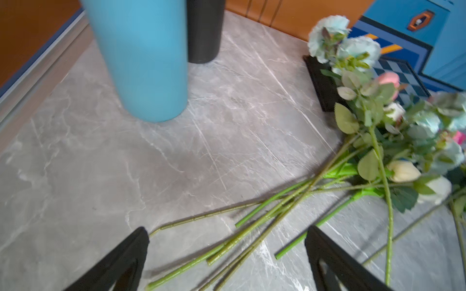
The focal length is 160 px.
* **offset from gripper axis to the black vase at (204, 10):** Left 1 in; up 6 in
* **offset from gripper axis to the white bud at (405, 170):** Right 11 in; down 3 in
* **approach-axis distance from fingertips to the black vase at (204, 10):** 9 in
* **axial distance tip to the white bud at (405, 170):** 6 in
